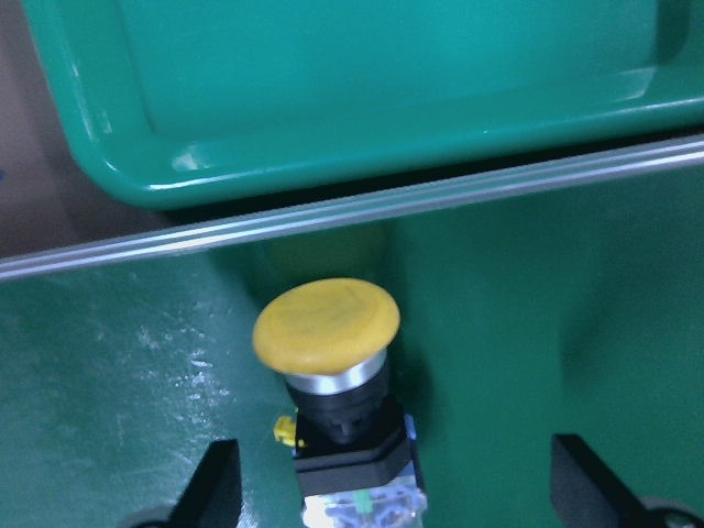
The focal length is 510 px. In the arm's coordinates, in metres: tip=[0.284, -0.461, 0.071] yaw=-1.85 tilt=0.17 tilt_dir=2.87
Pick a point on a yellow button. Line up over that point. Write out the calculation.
Yellow button: at (326, 325)
Spot straight below the gripper: (391, 448)
Error right in the picture ≈ -0.018 m
Error up in the picture ≈ 0.046 m
Picture right, in the arm's axes = (cos(yaw), sin(yaw)) = (cos(-1.85), sin(-1.85)) = (-0.276, -0.961)
Picture up, in the arm's axes = (-sin(yaw), cos(yaw)) = (0.961, -0.276)
Move = error right * picture right + error up * picture up = -0.018 * (-0.276, -0.961) + 0.046 * (0.961, -0.276) = (0.049, 0.005) m
Target = tip + move = (0.284, -0.461) + (0.049, 0.005) = (0.333, -0.456) m
Distance to move = sqrt(0.049^2 + 0.005^2) = 0.049 m
Lined up before the move (within 0.02 m)? 0.049 >= 0.02, so no
